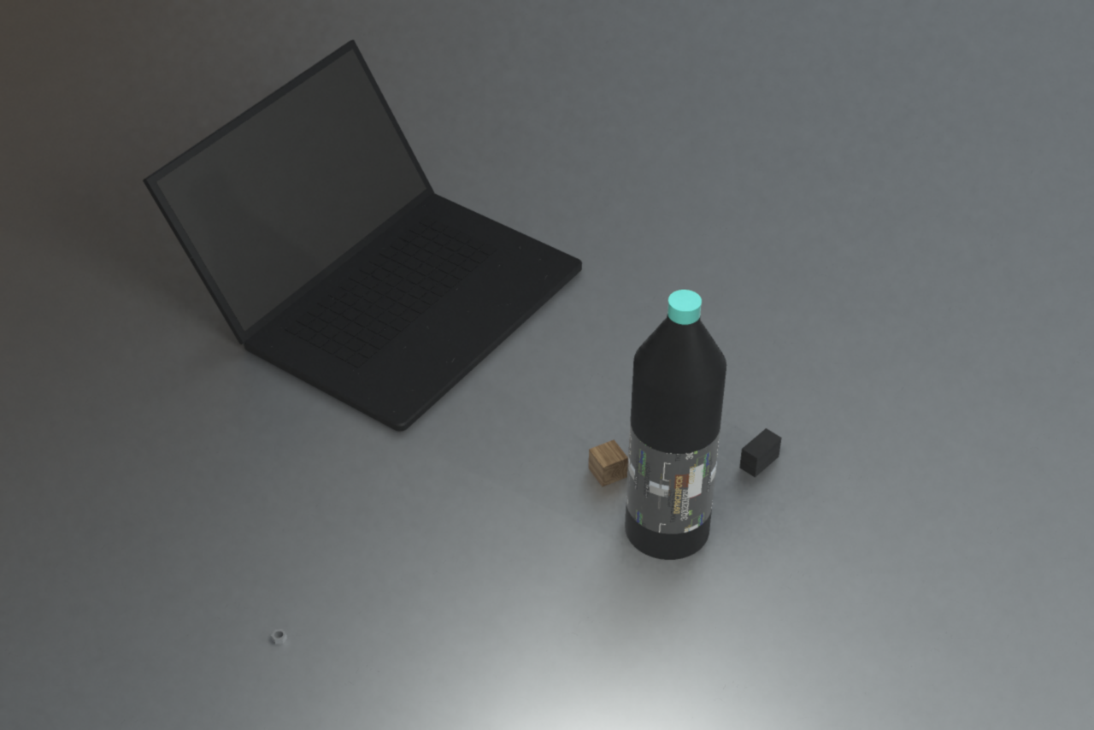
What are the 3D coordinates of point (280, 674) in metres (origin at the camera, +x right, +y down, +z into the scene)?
(-0.254, 0.296, 1.621)

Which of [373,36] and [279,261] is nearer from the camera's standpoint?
[279,261]

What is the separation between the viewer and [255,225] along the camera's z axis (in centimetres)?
196.7

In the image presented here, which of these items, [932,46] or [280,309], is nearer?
[280,309]

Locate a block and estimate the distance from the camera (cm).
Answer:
(608, 462), 178.5 cm

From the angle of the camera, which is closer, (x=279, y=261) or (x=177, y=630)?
(x=177, y=630)

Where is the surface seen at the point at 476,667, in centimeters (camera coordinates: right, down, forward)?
(-6.8, 29.0, 162.8)

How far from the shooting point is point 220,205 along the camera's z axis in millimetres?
1936

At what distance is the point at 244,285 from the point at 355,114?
27.4 cm

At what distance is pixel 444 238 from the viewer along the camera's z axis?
2.086m

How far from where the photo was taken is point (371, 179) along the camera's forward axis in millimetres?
2088

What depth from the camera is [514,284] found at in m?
2.025

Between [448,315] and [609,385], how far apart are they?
214 millimetres

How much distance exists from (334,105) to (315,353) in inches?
12.79

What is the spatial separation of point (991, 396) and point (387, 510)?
27.09 inches

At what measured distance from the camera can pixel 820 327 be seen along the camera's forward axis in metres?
1.988

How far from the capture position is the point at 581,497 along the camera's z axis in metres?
1.791

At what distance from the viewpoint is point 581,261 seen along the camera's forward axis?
2.059 meters
